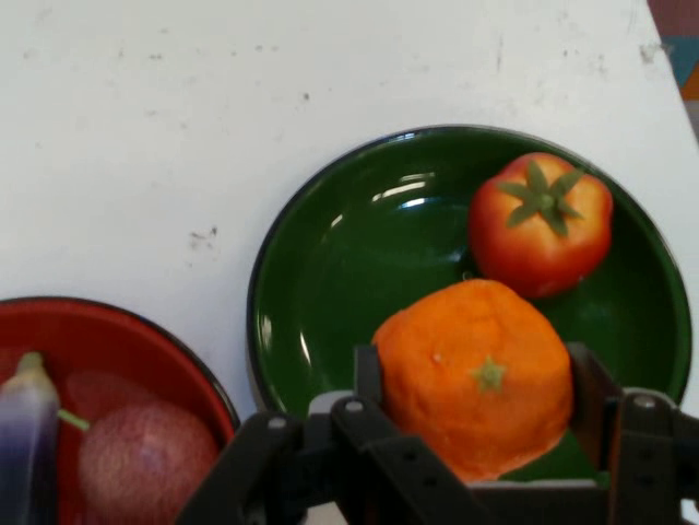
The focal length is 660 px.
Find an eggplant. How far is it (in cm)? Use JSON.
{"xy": [30, 405], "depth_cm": 33.2}
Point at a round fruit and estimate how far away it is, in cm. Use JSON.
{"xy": [476, 365], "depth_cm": 16.2}
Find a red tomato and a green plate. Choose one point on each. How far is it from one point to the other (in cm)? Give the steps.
Red tomato: at (540, 223), depth ≈ 32.2 cm
Green plate: at (367, 240), depth ≈ 38.9 cm
Offset across the image ≈ 8.2 cm
Depth offset = 38.9 − 32.2 = 6.7 cm
Distance = √(offset across the image² + depth offset²) = √(8.2² + 6.7²) = 10.6 cm
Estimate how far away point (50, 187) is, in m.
0.422
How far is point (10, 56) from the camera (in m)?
0.475
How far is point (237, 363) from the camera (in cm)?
36.4
